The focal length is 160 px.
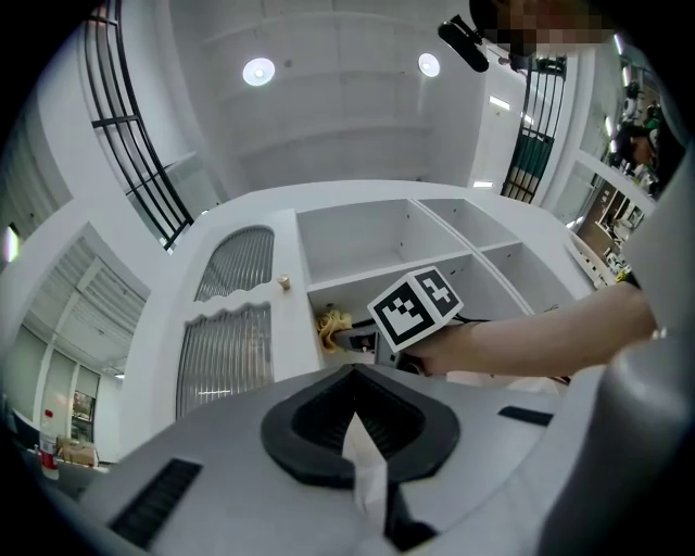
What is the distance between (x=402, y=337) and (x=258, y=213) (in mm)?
1509

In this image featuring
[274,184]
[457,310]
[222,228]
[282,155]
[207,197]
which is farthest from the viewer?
[274,184]

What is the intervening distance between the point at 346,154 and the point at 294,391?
4449 millimetres

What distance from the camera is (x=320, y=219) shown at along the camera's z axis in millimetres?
503

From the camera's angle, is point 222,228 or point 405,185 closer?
point 222,228

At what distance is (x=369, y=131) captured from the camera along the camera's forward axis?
3009mm

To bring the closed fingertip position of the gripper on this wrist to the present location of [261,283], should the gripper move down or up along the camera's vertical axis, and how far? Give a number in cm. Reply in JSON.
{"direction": "up", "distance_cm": 4.9}

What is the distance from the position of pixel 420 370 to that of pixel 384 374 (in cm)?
13.1

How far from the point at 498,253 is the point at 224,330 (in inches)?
26.25

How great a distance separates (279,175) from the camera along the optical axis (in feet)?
10.69

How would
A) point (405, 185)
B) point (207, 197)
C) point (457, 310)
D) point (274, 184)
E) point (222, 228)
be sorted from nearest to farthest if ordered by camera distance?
point (457, 310), point (222, 228), point (405, 185), point (207, 197), point (274, 184)

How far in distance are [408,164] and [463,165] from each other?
147.5 centimetres

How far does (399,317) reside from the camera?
0.17m

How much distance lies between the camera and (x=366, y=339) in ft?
0.72

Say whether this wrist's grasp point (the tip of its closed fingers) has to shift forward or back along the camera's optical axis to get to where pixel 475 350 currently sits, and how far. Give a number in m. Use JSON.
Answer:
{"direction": "forward", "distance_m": 0.033}

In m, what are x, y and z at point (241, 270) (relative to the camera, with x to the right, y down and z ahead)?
(-0.222, -0.021, 0.301)

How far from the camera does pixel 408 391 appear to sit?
0.07m

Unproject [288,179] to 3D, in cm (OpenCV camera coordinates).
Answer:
(-146.1, -240.6, 339.0)

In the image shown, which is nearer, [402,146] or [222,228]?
[222,228]

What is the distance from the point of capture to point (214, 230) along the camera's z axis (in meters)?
0.42

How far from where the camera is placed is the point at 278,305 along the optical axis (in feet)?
0.78

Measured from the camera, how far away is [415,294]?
156 mm

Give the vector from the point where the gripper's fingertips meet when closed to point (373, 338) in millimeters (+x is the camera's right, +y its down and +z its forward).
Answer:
(22, 23, 102)

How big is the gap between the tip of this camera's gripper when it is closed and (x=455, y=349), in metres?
0.12

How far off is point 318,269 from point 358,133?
162.21 inches

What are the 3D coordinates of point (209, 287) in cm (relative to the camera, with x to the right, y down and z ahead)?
(-28.9, 1.2, 27.6)

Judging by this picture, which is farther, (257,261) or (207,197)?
(207,197)
